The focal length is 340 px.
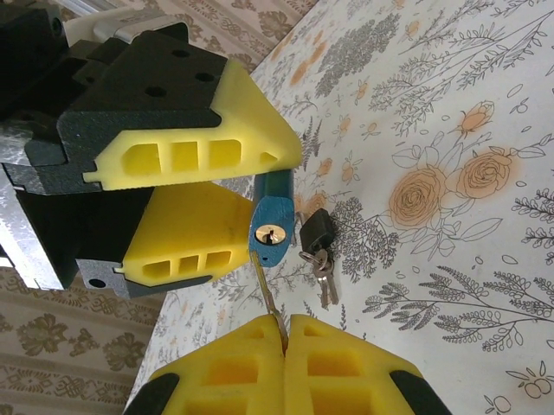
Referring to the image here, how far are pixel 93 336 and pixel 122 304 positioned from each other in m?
0.069

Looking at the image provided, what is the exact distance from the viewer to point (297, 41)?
544 millimetres

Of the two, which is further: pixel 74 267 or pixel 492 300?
pixel 492 300

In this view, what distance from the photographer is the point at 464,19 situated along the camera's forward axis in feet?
0.762

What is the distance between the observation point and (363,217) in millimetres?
239

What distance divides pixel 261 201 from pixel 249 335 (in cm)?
4.2

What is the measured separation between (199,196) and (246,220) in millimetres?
24

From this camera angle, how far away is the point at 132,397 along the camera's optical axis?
529 mm

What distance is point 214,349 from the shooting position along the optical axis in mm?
74

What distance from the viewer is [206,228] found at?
0.444 feet

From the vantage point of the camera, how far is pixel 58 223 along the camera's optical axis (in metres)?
0.110

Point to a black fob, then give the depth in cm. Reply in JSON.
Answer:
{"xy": [318, 228], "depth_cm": 25.9}

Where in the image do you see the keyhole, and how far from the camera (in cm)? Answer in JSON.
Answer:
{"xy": [270, 233], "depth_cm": 11.6}

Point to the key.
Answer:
(269,298)

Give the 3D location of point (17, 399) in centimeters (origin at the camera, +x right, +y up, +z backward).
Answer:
(-41.8, -30.7, -53.6)

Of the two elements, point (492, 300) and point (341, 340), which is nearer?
point (341, 340)

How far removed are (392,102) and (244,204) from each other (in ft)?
0.578

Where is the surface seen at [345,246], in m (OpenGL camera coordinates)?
(0.048, -0.028, -0.243)

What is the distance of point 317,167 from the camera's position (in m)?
0.324

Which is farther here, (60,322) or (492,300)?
(60,322)
